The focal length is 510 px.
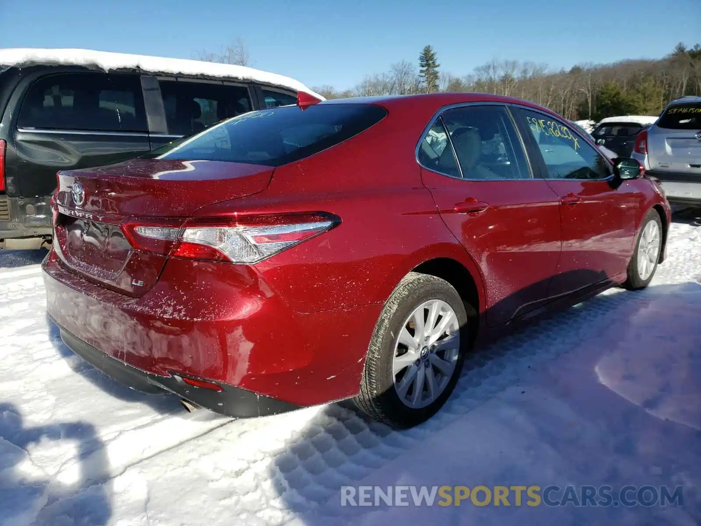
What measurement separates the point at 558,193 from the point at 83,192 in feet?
8.57

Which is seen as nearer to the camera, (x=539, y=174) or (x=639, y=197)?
(x=539, y=174)

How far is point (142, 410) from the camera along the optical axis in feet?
8.37

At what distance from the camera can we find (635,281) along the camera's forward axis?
4.23 meters

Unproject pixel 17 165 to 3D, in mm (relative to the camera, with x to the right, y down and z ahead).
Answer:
(-2783, -812, 4246)

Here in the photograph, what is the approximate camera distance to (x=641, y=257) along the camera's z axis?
4234 mm

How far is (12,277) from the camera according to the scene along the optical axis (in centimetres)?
471

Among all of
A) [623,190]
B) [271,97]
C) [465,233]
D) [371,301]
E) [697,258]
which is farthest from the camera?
[271,97]

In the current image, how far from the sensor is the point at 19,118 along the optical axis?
14.0 feet

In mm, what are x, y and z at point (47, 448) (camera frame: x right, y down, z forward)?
(-1341, 820, 2248)

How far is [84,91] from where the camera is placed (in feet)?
15.4

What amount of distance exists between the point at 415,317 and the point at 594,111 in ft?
148

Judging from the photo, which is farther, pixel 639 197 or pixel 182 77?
pixel 182 77

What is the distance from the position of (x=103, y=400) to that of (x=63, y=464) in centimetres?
52

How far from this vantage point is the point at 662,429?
236 cm

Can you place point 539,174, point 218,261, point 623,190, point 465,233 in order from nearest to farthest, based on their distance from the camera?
point 218,261
point 465,233
point 539,174
point 623,190

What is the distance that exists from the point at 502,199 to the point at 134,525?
2.22m

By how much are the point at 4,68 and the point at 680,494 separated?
5426 mm

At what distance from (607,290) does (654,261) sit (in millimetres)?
520

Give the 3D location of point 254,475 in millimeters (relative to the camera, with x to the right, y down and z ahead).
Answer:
(-396, 876, 2092)

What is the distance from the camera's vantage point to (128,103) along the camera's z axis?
5.01 m

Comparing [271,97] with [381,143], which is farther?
[271,97]

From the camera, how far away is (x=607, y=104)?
38250 millimetres
